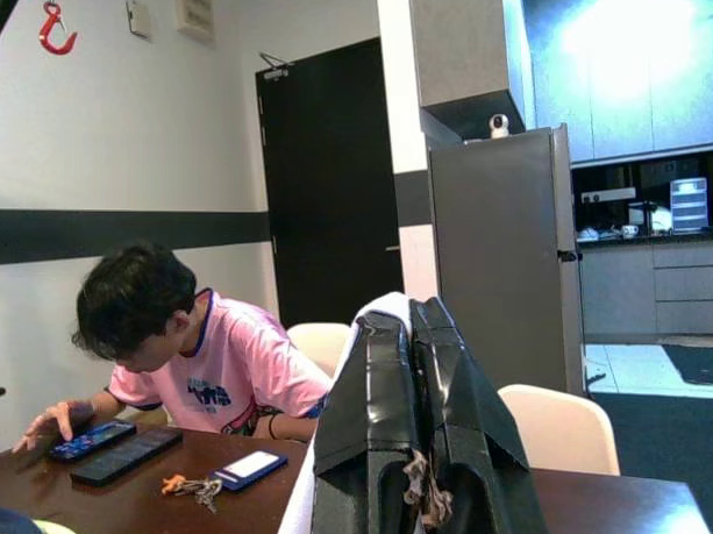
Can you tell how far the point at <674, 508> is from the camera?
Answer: Approximately 19.9 inches.
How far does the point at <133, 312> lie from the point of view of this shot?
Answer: Approximately 31.4 inches.
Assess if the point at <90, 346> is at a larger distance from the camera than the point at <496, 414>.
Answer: Yes.
